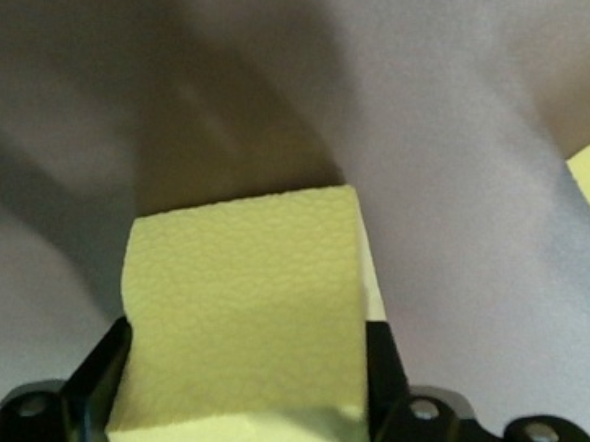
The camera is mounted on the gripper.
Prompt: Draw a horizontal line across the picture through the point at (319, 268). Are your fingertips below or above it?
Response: below

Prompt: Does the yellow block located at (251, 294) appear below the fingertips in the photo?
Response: no

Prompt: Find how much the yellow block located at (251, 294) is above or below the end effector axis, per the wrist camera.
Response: 3.0 cm up

